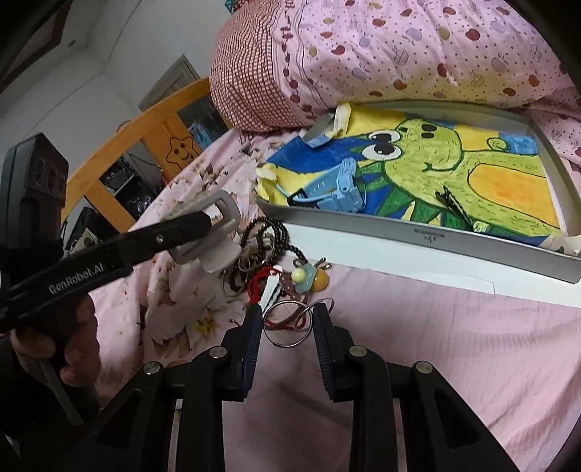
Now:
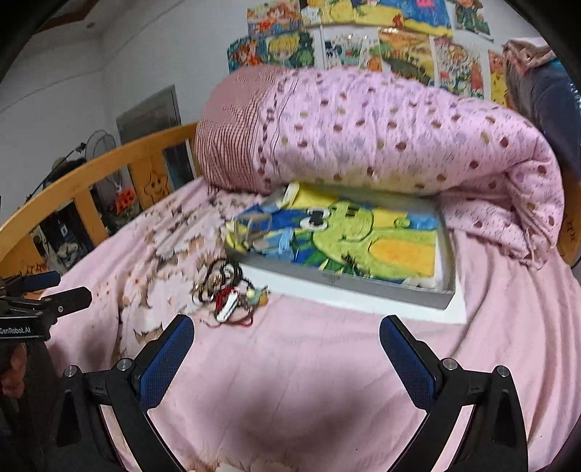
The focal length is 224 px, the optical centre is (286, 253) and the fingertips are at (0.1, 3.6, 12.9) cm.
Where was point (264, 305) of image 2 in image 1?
[323, 290]
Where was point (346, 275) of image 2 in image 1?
[452, 229]
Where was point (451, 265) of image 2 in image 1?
[577, 209]
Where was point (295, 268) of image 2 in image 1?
[367, 222]
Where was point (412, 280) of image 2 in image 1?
[554, 241]
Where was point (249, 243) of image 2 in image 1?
[292, 190]
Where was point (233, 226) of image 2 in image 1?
[267, 171]
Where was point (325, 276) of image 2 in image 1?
[419, 232]
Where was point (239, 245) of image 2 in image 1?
[278, 196]
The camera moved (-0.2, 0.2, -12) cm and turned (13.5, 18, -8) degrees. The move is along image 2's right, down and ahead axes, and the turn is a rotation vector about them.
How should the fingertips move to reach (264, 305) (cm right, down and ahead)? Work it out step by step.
Same point in image 1: (323, 290)
Lens distortion: small
Corrected for the turn = (323, 290) rotated by (-13.5, -18, 8) degrees = (242, 348)
Disparity in y = 348 - 305 = 43 px
Pixels from centre = 348 - 253 = 95 px
Depth = (focal length * move down - pixels from centre * move ahead) / disparity = (224 * 0.2 - 95 * (-12)) / 43 = (44.8 - (-1140)) / 43 = 1184.8 / 43 = 27.6 cm
Right of the camera ≈ -2.8 cm
Down from the camera ≈ 6.5 cm
Offset = (right, down, depth) - fingertips = (-2.8, 6.5, 27.6) - (0.1, 3.6, 12.9) = (-2.9, 2.9, 14.7) cm
Between the fingers? no
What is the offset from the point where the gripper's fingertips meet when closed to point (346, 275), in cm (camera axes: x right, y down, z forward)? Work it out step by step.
Same point in image 1: (452, 229)
Lens distortion: large, but it mostly cancels out here
Corrected for the turn = (452, 229) rotated by (-13.5, -18, 8) degrees = (360, 298)
Disparity in y = 298 - 275 = 23 px
Pixels from centre = 298 - 253 = 45 px
Depth = (focal length * move down - pixels from centre * move ahead) / disparity = (224 * 0.2 - 45 * (-12)) / 23 = (44.8 - (-540)) / 23 = 584.8 / 23 = 25.4 cm
Right of the camera ≈ 7.1 cm
Down from the camera ≈ 2.6 cm
Offset = (right, down, depth) - fingertips = (7.1, 2.6, 25.4) - (0.1, 3.6, 12.9) = (7.0, -1.0, 12.5) cm
Between the fingers? no
